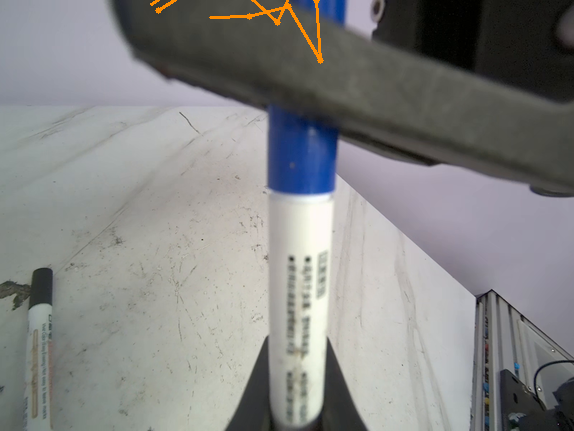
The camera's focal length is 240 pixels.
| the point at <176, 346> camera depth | 242 millimetres |
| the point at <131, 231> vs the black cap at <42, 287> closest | The black cap at <42, 287> |
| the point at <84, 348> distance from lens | 216 millimetres |
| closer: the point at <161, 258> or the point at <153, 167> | The point at <161, 258> |
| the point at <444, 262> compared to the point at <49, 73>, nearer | The point at <49, 73> |
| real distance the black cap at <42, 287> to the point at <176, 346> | 123 millimetres |
